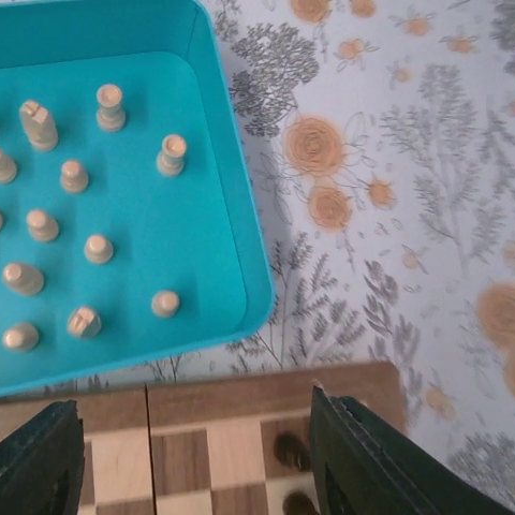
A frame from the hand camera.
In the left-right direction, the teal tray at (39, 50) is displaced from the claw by 10.0 centimetres left.
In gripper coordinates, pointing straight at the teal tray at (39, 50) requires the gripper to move up.
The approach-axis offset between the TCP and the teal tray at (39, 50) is 21.9 centimetres.
